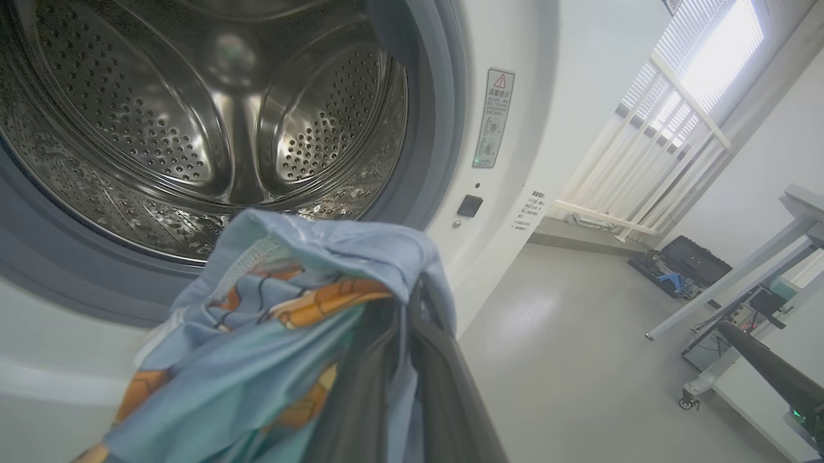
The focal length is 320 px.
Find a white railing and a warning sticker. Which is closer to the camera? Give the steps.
White railing: pixel (656, 148), depth ~ 155.4 cm
Warning sticker: pixel (499, 78), depth ~ 23.2 cm
Comparison: 23.2 < 155.4
Answer: warning sticker
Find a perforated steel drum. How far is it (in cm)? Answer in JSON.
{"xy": [196, 110], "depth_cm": 43.6}
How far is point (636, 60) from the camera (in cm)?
25.6
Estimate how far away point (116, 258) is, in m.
0.247
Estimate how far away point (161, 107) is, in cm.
41.2
